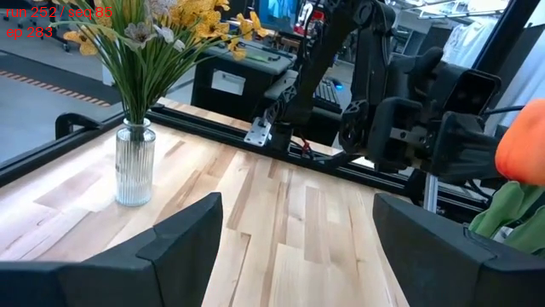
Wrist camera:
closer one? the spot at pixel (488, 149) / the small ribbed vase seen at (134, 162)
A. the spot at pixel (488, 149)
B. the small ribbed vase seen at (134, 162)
A
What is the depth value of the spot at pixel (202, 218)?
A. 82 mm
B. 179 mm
A
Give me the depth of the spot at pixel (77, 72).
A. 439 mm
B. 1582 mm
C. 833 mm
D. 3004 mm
D
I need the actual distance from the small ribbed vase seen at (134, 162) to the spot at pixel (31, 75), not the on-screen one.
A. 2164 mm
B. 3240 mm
B
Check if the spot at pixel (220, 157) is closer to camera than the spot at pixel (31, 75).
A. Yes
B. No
A
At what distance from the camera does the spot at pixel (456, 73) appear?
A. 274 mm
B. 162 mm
A
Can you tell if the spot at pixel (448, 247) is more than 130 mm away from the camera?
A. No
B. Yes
A
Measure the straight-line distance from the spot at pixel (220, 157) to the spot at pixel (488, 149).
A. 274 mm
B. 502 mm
B
